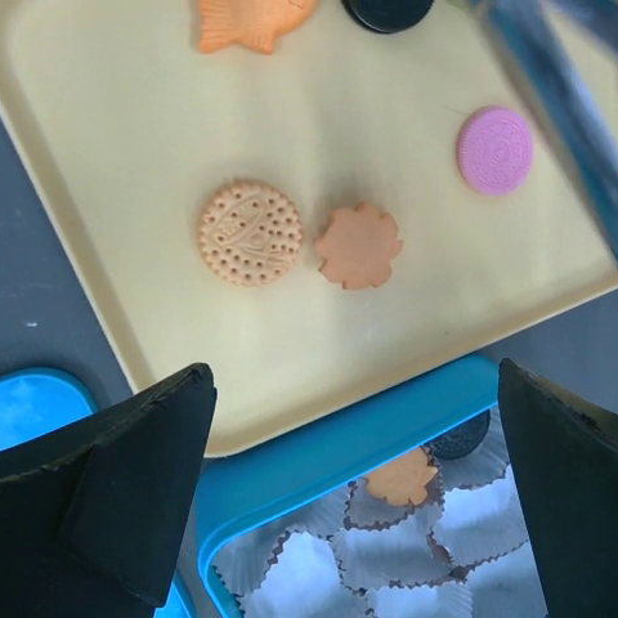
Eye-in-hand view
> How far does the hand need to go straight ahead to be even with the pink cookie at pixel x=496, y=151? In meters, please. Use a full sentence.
Moving straight along its axis, the tool tip reaches the level of the pink cookie at pixel x=496, y=151 after 0.15 meters.
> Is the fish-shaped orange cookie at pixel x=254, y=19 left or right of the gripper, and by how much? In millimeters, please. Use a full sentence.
Taken left-right from the claw, the fish-shaped orange cookie at pixel x=254, y=19 is located 43 millimeters to the left.
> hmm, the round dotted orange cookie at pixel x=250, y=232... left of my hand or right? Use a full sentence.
Aligning the TCP with the round dotted orange cookie at pixel x=250, y=232 requires a shift to the left.
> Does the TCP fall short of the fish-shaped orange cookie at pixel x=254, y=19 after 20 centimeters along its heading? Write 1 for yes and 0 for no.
0
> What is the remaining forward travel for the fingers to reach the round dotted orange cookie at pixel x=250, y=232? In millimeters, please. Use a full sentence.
The forward offset of the round dotted orange cookie at pixel x=250, y=232 from the gripper's fingertips along the gripper's axis is 94 millimeters.
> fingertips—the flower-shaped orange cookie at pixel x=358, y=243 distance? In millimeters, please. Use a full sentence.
Distance from the claw tips to the flower-shaped orange cookie at pixel x=358, y=243 is estimated at 109 millimeters.
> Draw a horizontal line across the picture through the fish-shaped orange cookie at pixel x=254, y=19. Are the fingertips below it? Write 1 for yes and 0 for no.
1.
